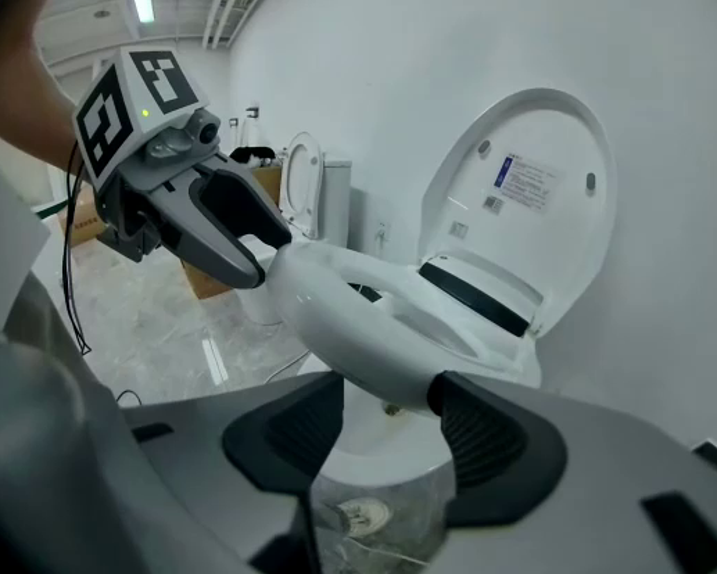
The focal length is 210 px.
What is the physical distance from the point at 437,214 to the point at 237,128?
3305mm

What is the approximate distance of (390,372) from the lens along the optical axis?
0.10 meters

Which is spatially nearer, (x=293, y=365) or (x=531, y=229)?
(x=531, y=229)

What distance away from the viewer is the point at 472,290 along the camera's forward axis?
43.8 cm

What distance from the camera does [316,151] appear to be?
2.229ft

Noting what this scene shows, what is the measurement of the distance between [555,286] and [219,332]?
4.118ft

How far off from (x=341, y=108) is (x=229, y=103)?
135.68 inches

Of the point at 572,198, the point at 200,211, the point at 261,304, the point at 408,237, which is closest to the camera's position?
the point at 200,211

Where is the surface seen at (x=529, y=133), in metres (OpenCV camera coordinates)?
(0.375, -0.347, 0.305)

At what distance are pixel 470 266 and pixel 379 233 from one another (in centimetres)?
49.4

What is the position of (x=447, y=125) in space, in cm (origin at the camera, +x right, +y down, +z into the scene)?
(25.2, -48.5, 48.5)

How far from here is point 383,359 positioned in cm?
10.3

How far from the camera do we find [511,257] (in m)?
0.40

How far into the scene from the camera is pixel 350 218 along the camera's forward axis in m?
1.03

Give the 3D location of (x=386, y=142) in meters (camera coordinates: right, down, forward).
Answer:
(0.092, -0.552, 0.688)

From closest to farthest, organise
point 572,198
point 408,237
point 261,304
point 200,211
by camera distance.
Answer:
1. point 200,211
2. point 572,198
3. point 408,237
4. point 261,304

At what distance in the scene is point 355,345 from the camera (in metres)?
0.10

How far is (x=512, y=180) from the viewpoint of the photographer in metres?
0.36

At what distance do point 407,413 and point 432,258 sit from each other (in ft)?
1.48

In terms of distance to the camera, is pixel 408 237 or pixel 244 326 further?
pixel 244 326

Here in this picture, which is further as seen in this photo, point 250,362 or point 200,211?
point 250,362

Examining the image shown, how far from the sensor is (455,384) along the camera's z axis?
0.08 metres

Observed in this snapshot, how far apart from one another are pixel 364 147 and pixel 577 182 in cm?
78.4
